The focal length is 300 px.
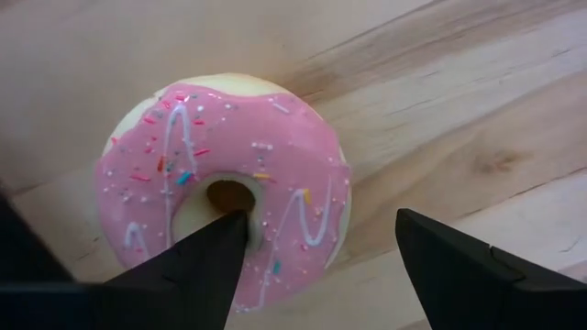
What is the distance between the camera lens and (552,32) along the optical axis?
0.102m

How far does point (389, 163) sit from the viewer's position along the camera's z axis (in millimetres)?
115

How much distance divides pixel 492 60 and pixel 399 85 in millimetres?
34

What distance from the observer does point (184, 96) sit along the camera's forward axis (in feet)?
0.260

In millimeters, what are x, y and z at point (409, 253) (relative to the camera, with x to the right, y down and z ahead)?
(37, 28, 96)

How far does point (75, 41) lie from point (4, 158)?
0.052 meters

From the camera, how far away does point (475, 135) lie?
0.113m

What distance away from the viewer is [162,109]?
7.9 centimetres

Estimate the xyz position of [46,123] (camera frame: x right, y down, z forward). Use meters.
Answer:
(-0.088, -0.016, 0.104)

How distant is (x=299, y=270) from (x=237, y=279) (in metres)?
0.020

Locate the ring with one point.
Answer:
(307, 215)

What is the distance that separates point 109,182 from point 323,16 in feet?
0.271

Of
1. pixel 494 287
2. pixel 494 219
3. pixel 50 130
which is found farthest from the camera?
pixel 494 219

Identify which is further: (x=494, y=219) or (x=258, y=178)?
(x=494, y=219)

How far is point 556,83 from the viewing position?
10.8 centimetres

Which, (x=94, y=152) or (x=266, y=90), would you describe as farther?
(x=94, y=152)

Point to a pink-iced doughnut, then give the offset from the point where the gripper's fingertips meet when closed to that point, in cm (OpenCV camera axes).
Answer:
(226, 189), offset (-3.2, -1.2, -1.6)

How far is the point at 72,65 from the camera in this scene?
9.8 cm

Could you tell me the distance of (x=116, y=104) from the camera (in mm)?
103
